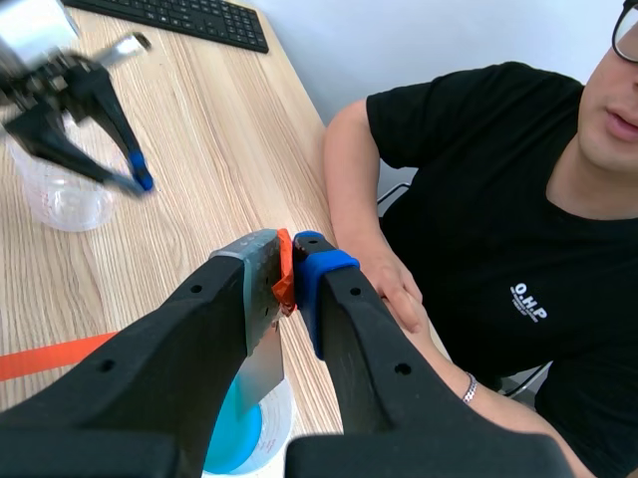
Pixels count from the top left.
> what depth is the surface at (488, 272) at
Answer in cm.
55.8 cm.
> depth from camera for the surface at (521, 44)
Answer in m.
0.719 m.
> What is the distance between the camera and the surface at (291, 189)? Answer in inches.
22.4 in.
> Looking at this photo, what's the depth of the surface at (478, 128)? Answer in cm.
54.8 cm.
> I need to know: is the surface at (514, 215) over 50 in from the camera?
No.
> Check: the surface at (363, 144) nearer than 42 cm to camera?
No.
